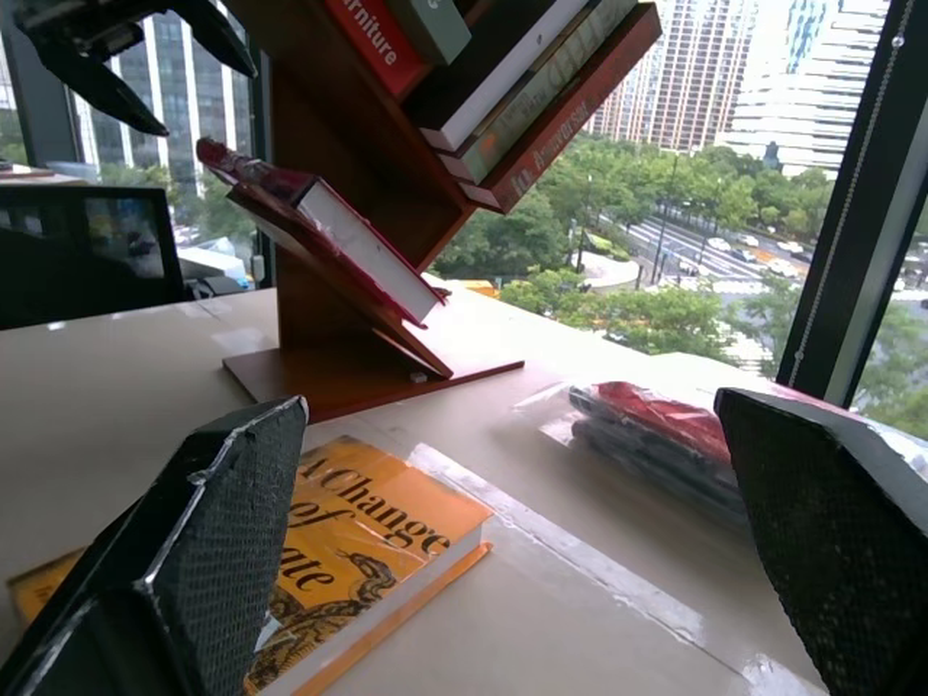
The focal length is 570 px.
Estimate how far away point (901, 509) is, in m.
0.061
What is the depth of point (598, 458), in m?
0.438
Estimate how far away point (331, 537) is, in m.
0.311
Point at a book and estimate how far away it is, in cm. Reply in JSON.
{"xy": [585, 35], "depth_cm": 43.5}
